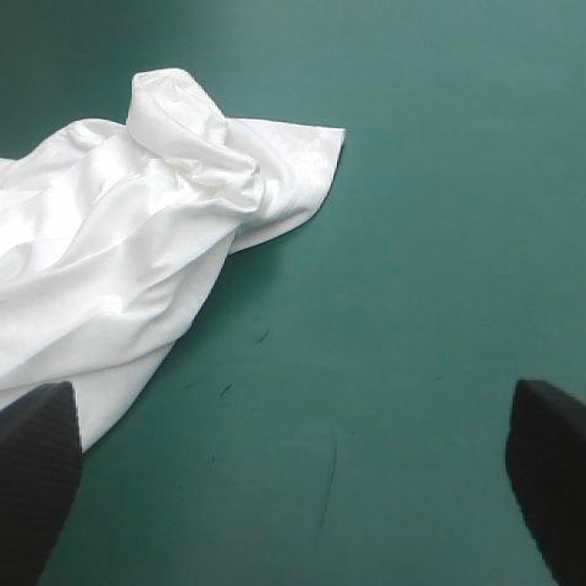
What's the spacing between the jaw tips and the cloth at [60, 263]? Report lengths in millimeters.
206 millimeters

